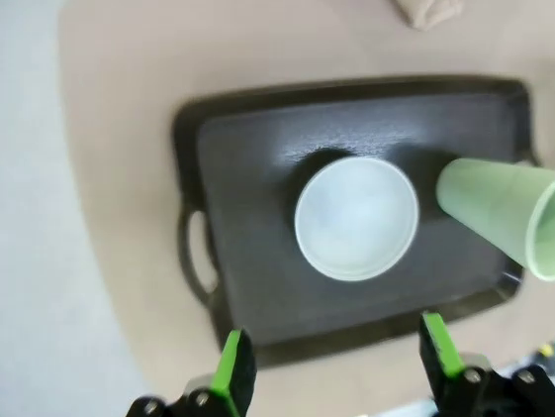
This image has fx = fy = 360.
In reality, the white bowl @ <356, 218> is 12.8 cm wide.
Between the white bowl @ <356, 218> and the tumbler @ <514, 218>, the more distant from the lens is the white bowl.
